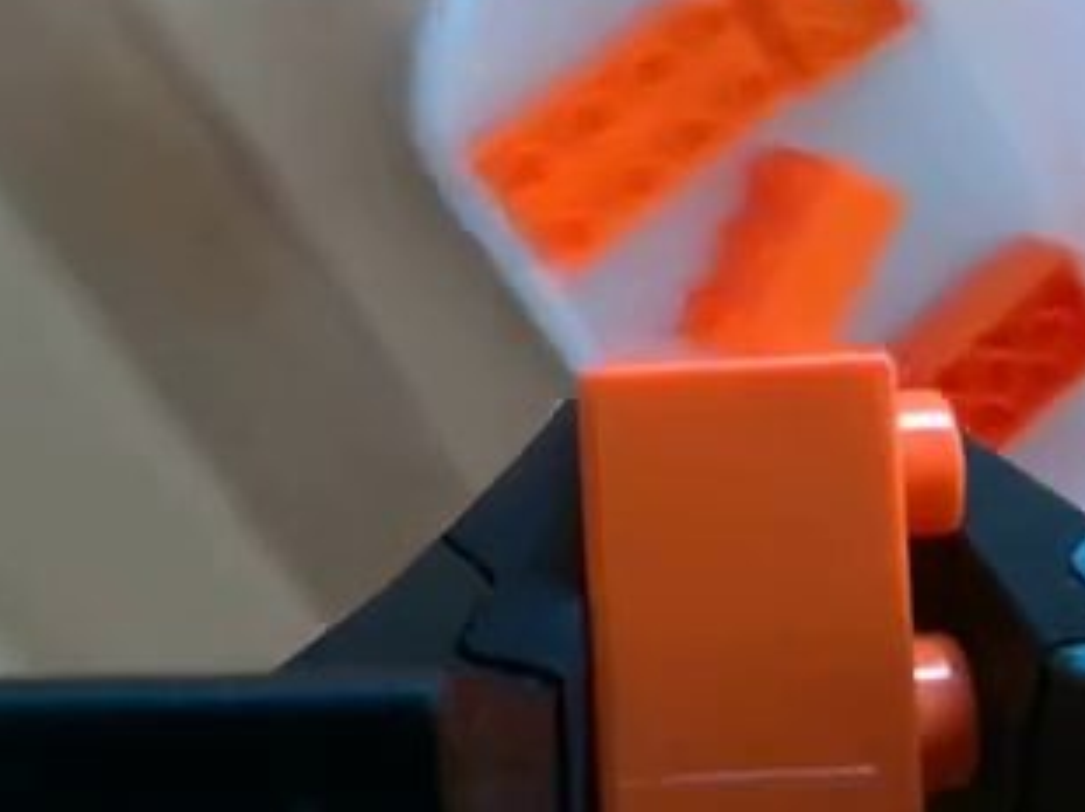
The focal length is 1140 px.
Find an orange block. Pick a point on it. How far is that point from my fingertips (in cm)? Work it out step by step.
Where the fingertips would meet: at (736, 445), depth ≈ 10.9 cm
Orange block: at (740, 488), depth ≈ 7.2 cm
Forward = object depth - fingertip depth = 7.2 - 10.9 = -3.7 cm
Right of the fingertips ≈ -0.3 cm
Down from the fingertips ≈ -0.4 cm
Distance = sqrt(forward^2 + right^2 + down^2) = sqrt((-3.7)^2 + (-0.3)^2 + (-0.4)^2) = 3.7 cm
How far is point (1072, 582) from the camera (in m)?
0.068
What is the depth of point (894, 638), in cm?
7.0
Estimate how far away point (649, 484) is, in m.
0.072
